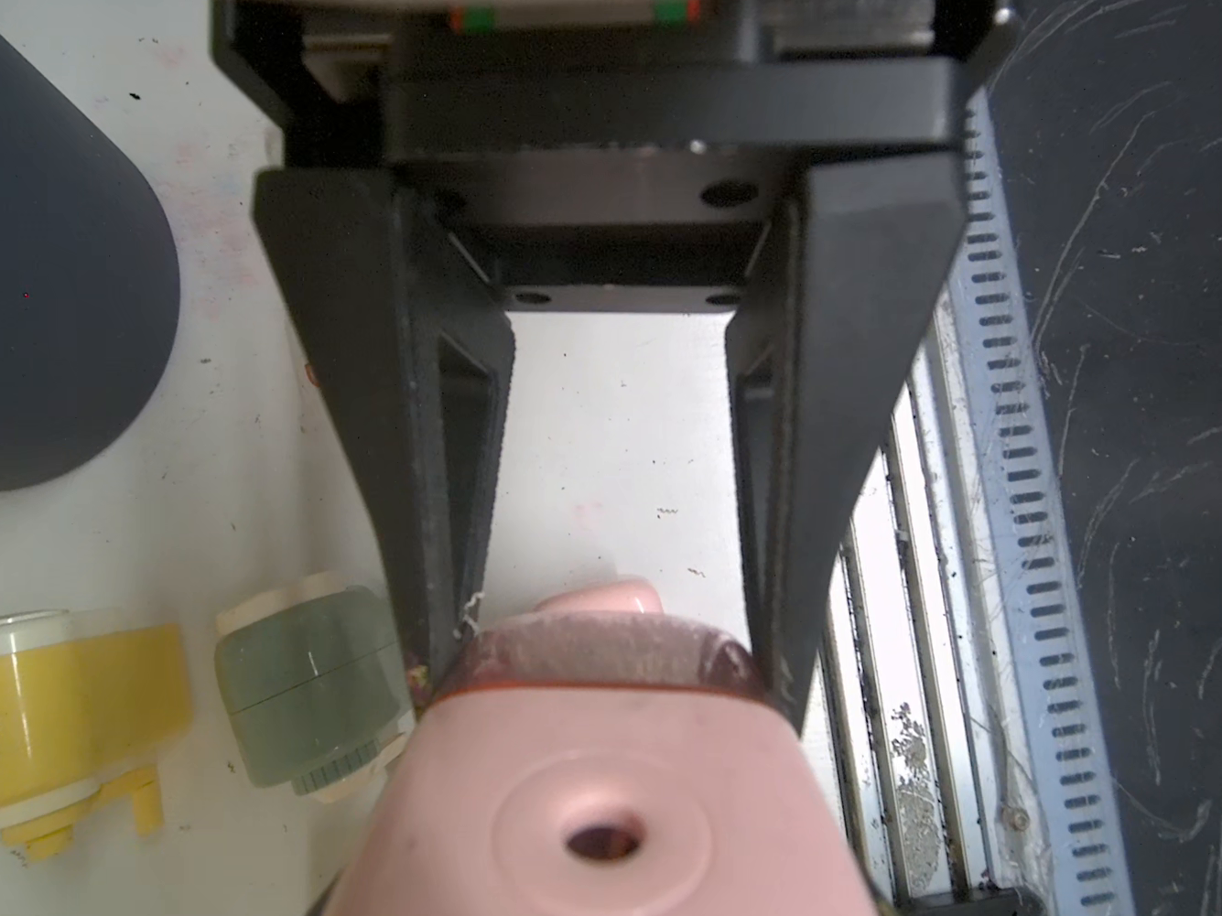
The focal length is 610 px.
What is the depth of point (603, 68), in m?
0.07
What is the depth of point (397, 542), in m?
0.09
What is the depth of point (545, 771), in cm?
6.6
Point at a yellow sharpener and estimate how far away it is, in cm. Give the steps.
Location: (58, 689)
Opposite edges: (49, 611), (83, 816)
Apparent span = sqrt((83 - 49)^2 + (816 - 611)^2) = 208 px
True span ≈ 7.7 cm
Depth = focal length * true span / apparent span = 610 * 7.7 / 208 = 22.6 cm
